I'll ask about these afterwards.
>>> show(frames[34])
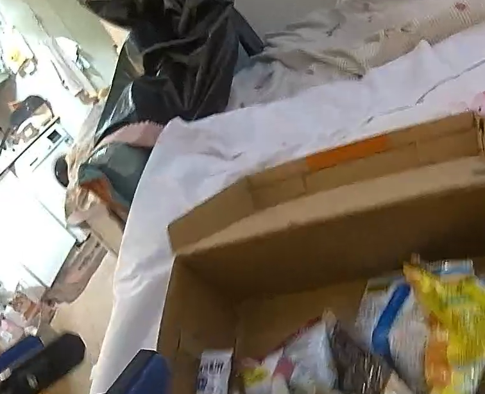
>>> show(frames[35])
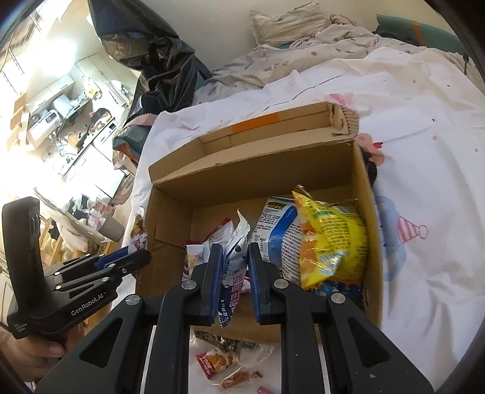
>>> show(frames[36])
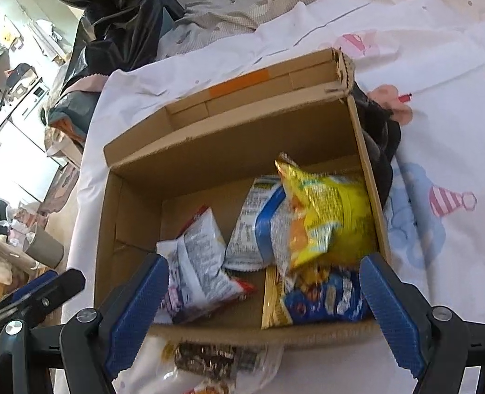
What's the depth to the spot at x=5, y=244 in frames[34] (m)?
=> 2.28
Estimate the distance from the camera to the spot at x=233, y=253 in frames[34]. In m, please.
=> 0.33
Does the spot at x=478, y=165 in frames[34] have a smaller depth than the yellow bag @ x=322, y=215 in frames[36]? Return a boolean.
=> false
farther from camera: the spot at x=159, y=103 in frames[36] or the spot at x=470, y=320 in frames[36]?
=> spot at x=159, y=103 in frames[36]
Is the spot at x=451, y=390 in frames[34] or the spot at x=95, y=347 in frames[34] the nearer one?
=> spot at x=451, y=390 in frames[34]
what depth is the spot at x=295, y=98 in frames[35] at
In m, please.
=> 0.48
